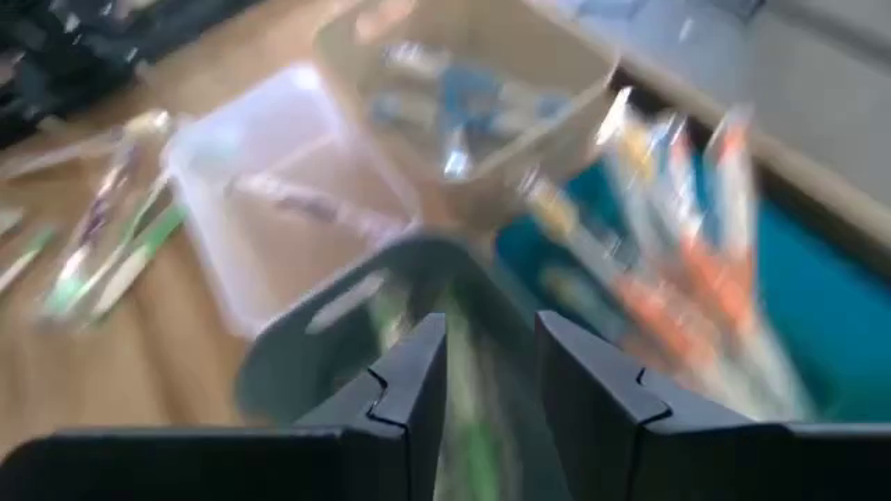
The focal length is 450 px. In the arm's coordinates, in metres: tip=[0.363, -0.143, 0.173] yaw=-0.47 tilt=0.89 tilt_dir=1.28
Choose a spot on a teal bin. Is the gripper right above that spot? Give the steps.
Teal bin: at (313, 355)
Where the gripper would land: (538, 429)
Offset right in the picture ~ -0.121 m
Offset up in the picture ~ 0.036 m
Picture right, in the arm's axes = (cos(yaw), sin(yaw)) = (cos(-0.47), sin(-0.47)) = (0.892, -0.453)
Picture up, in the arm's axes = (-sin(yaw), cos(yaw)) = (0.453, 0.892)
Move = offset right * picture right + offset up * picture up = -0.121 * (0.892, -0.453) + 0.036 * (0.453, 0.892) = (-0.092, 0.087) m
Target = tip + move = (0.363, -0.143) + (-0.092, 0.087) = (0.271, -0.056) m
Distance to move = sqrt((-0.092)**2 + 0.087**2) = 0.127 m
Lined up (within 0.02 m)? 0.127 >= 0.02, so no
